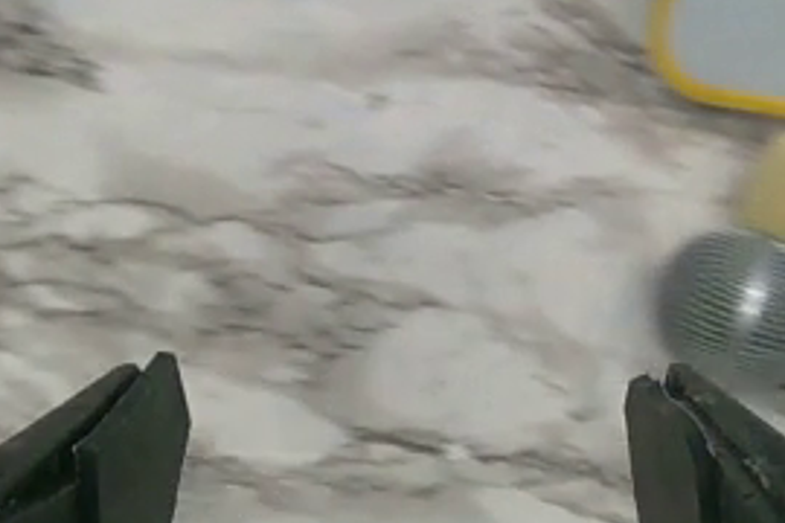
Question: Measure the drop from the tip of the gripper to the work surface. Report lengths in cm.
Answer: 22.3

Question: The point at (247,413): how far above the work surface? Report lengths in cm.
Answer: 0.0

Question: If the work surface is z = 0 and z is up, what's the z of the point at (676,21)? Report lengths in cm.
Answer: 4.2

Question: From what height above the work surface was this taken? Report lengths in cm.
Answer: 36.8

